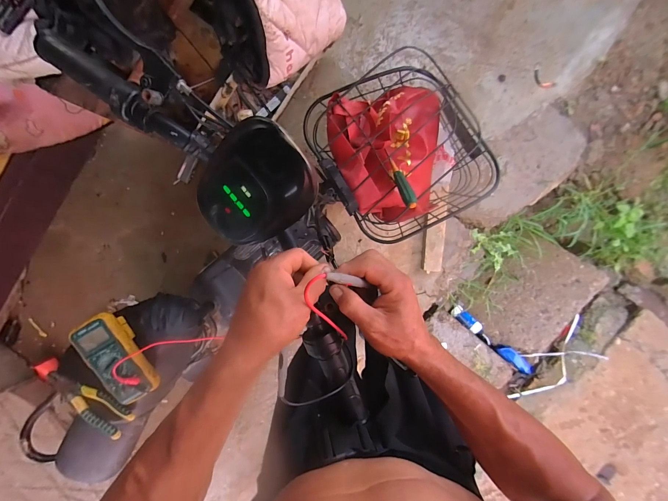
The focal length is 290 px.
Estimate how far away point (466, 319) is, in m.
1.499
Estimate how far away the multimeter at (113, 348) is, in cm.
60.6
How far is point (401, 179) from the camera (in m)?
0.564
